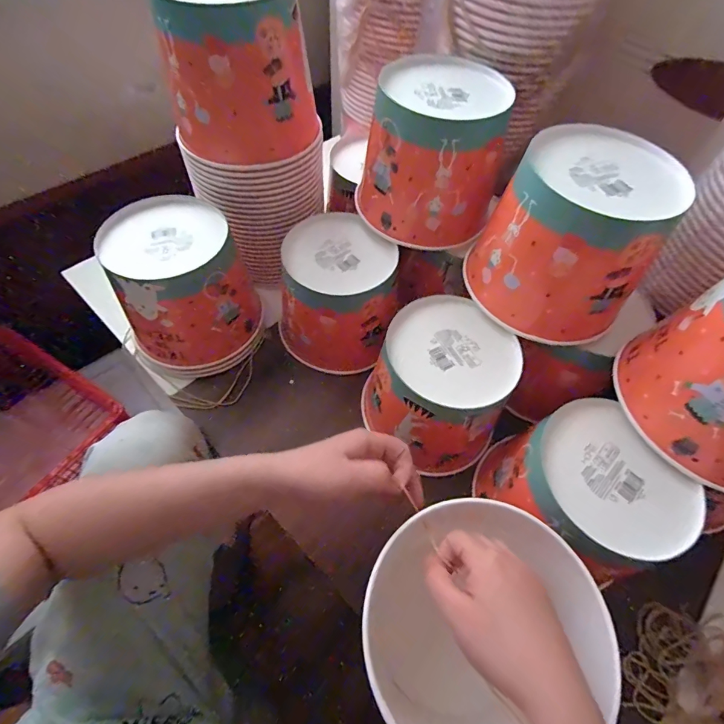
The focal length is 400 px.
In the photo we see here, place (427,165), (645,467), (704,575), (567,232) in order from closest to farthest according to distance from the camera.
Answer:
(567,232)
(645,467)
(427,165)
(704,575)

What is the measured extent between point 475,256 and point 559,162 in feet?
0.368

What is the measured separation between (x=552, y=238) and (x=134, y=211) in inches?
17.04

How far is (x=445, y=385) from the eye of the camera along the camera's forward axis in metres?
0.374

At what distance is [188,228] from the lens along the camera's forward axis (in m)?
0.446

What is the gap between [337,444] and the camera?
0.323 metres

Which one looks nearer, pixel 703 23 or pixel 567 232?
pixel 567 232

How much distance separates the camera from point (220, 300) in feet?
1.430

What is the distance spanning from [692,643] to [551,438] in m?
0.266

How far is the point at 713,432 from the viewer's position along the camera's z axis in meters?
0.302

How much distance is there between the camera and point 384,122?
380mm

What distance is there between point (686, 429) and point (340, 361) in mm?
354

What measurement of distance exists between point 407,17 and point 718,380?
521 mm

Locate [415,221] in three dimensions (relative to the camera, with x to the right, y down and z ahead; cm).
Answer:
(5.9, -15.4, 43.3)

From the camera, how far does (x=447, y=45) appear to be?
0.437m

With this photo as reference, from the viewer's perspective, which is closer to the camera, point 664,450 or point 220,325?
point 664,450

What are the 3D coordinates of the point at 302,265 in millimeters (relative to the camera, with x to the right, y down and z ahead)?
(-67, -109, 449)

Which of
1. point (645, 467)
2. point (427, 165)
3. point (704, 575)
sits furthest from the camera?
point (704, 575)

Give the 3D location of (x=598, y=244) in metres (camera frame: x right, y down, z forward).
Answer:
(0.184, -0.092, 0.309)

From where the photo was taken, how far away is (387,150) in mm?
396

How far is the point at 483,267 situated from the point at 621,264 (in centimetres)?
11.9

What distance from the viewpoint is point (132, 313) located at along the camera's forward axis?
436 mm
